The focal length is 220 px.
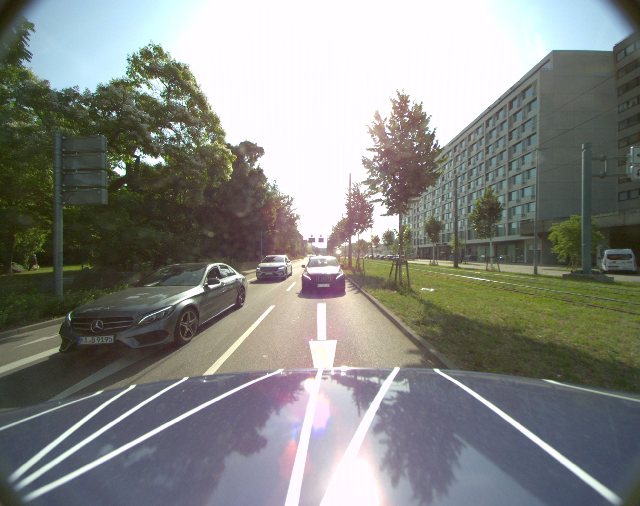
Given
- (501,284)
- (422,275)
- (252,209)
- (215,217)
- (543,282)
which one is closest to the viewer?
(501,284)

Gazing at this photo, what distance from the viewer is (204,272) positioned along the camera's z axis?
5.48 metres

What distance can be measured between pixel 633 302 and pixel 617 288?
4.13 m

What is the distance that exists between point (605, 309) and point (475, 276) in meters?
8.80

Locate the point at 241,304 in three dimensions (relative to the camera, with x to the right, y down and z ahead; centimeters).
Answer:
(-248, 151, 696)

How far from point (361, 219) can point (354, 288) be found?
28.9ft

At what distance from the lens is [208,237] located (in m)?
18.8

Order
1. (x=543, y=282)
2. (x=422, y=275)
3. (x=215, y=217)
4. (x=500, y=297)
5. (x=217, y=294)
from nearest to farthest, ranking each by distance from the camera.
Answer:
(x=217, y=294)
(x=500, y=297)
(x=543, y=282)
(x=422, y=275)
(x=215, y=217)

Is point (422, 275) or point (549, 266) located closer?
point (422, 275)

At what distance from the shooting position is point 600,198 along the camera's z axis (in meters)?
35.9

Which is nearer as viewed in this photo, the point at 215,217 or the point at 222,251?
the point at 215,217

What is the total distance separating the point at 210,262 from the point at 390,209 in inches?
535

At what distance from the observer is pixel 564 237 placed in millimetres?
26576

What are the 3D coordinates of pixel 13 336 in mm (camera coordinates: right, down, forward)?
(-6690, 1760, 4886)

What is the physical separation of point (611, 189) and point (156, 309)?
196ft

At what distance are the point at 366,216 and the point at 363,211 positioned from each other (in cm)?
56

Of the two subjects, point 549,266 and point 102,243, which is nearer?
point 102,243

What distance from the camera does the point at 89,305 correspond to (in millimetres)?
6668

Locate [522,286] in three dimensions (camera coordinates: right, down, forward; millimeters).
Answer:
(9183, 1434, 10260)

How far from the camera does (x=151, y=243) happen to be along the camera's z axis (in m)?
11.8

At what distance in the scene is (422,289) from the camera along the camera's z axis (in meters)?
9.75

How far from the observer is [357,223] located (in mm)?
17986

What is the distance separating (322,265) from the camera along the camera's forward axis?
10835 millimetres
